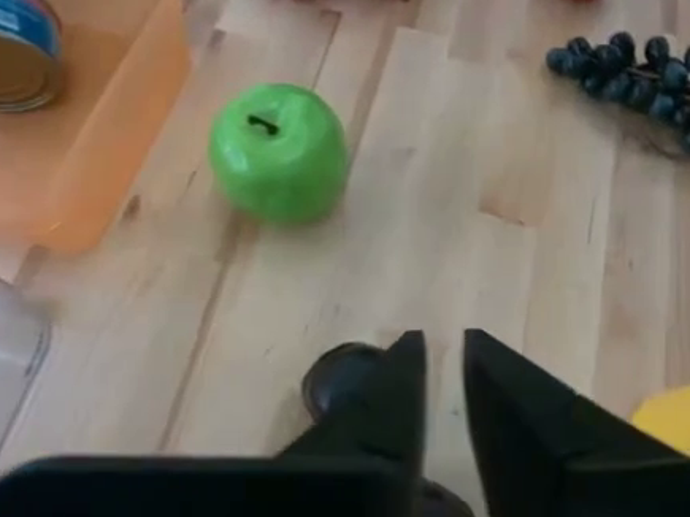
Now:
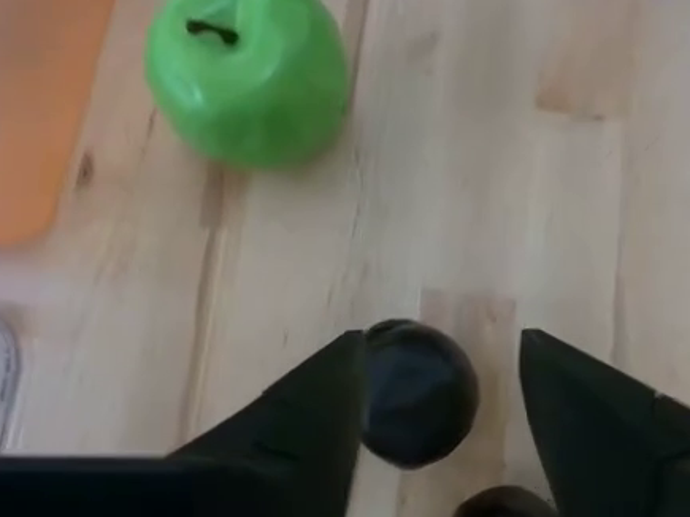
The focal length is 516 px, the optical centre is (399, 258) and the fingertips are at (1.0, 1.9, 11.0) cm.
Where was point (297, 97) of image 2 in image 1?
[312, 175]
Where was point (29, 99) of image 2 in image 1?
[111, 150]
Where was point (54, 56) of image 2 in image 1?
[134, 123]
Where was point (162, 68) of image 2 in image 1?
[222, 143]
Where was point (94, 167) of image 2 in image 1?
[140, 207]
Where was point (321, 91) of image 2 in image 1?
[328, 174]
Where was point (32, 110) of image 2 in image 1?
[110, 158]
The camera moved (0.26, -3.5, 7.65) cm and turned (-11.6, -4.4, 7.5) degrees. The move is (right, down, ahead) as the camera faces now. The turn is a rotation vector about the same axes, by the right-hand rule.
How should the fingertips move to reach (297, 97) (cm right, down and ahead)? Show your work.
Match in image 1: (312, 175)
Lens distortion: small
Without the rotation = (312, 175) rotated by (11.6, 4.4, -7.5) degrees = (331, 75)
Parallax in x = 331 - 297 = 34 px
Pixels from centre = 331 - 399 = -68 px
Depth = (focal length * move right - pixels from centre * move ahead) / parallax = (516 * 0.26 - (-68) * 7.65) / 34 = (134.16 - (-520.2)) / 34 = 654.36 / 34 = 19.2 cm
Right of the camera = (x - centre x) * depth / focal length = (297 - 399) * 19.2 / 516 = -3.8 cm
Down from the camera = (y - centre y) * depth / focal length = (97 - 258) * 19.2 / 516 = -6.0 cm
Offset = (right, down, depth) - fingertips = (-3.8, -6.0, 19.2) - (1.0, 1.9, 11.0) = (-4.8, -7.9, 8.2) cm
Is that point where the fingertips would close? no
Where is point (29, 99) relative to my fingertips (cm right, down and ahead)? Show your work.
Match in image 1: (111, 150)
Lens distortion: small
Without the rotation = (111, 150) rotated by (11.6, 4.4, -7.5) degrees = (128, 80)
Parallax in x = 128 - 29 = 99 px
Pixels from centre = 128 - 399 = -271 px
Depth = (focal length * move right - pixels from centre * move ahead) / parallax = (516 * 0.26 - (-271) * 7.65) / 99 = (134.16 - (-2073.15)) / 99 = 2207.31 / 99 = 22.3 cm
Right of the camera ~ -16.3 cm
Down from the camera ~ -6.9 cm
Offset = (right, down, depth) - fingertips = (-16.3, -6.9, 22.3) - (1.0, 1.9, 11.0) = (-17.3, -8.8, 11.3) cm
Is that point where the fingertips would close? no
